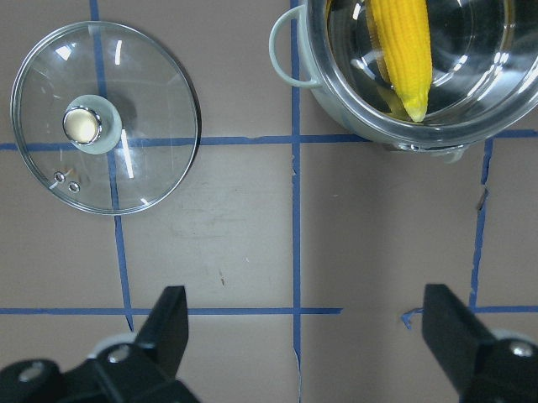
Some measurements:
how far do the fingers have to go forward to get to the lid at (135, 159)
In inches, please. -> 13.9 inches
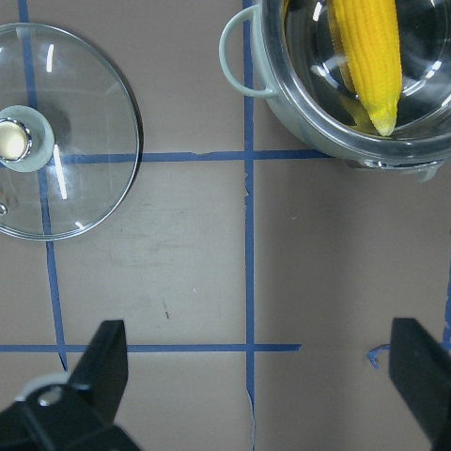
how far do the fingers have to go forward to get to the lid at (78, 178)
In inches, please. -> 13.8 inches
